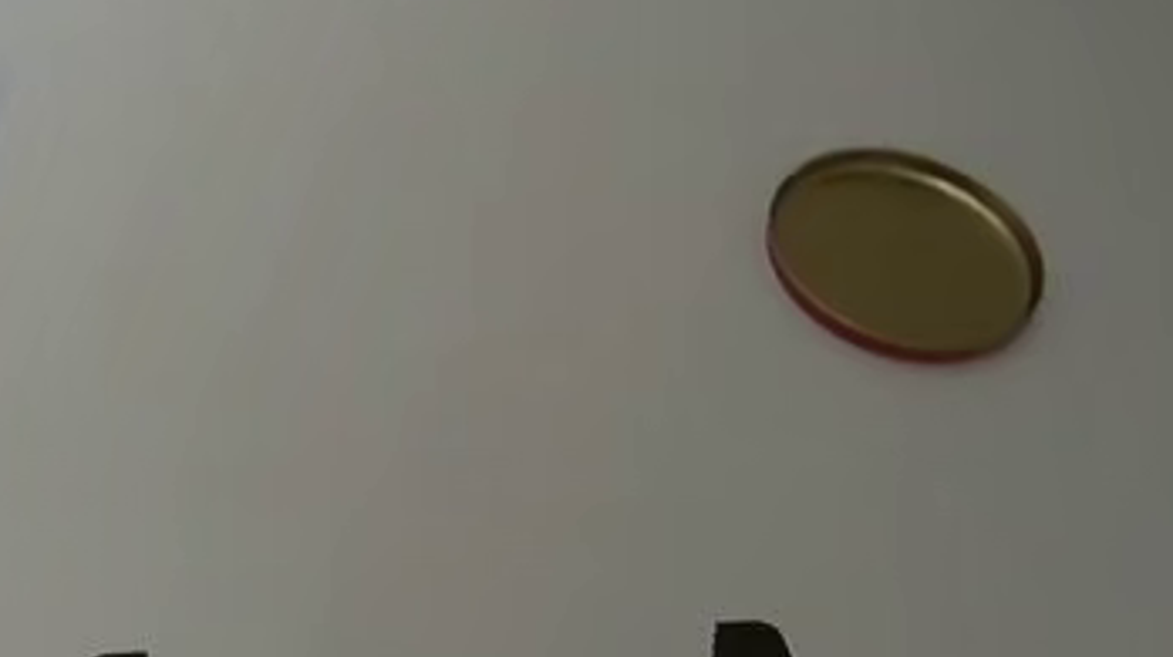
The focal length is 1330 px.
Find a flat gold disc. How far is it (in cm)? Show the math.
Pixel: (905, 251)
Edges: (775, 192), (1029, 318)
Size in pixels = sqrt((1029 - 775)^2 + (318 - 192)^2) = 284 px
Physical size: about 6.8 cm
Depth = focal length * physical size / size in pixels = 1330 * 6.8 / 284 = 31.8 cm
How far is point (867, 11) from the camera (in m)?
0.384
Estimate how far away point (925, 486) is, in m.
0.299
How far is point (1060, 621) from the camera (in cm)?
28.5
